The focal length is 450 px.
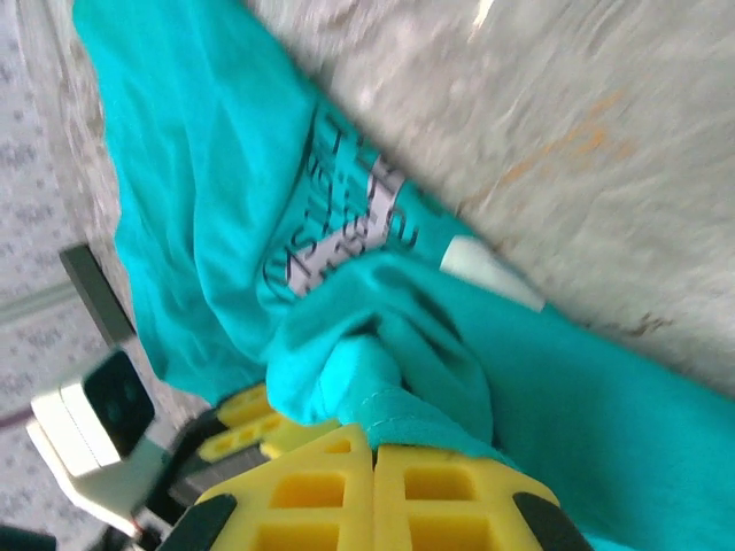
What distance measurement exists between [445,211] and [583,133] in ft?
0.153

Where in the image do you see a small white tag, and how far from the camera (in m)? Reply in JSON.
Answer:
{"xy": [492, 273], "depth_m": 0.132}

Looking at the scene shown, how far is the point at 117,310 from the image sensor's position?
62.4 cm

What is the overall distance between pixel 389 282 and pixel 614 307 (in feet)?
0.216

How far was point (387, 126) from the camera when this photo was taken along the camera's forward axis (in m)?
0.146

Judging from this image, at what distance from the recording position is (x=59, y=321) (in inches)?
31.57

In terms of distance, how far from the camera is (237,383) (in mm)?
310

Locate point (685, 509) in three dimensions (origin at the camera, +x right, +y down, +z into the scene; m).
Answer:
(0.077, 0.057, 0.108)

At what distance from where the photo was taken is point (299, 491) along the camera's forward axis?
7.3cm

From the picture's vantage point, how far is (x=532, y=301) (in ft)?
0.421

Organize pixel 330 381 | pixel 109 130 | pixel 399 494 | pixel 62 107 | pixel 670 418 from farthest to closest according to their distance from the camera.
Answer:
pixel 62 107
pixel 109 130
pixel 330 381
pixel 670 418
pixel 399 494

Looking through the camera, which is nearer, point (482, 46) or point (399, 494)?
point (399, 494)

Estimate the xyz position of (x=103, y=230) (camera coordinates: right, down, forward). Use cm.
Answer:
(-30.8, -5.3, 51.7)

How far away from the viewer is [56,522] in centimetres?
64.0

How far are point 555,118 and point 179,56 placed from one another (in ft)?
0.543

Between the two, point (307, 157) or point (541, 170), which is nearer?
point (541, 170)

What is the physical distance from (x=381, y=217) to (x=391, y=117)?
0.105ft

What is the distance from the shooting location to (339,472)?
71 millimetres
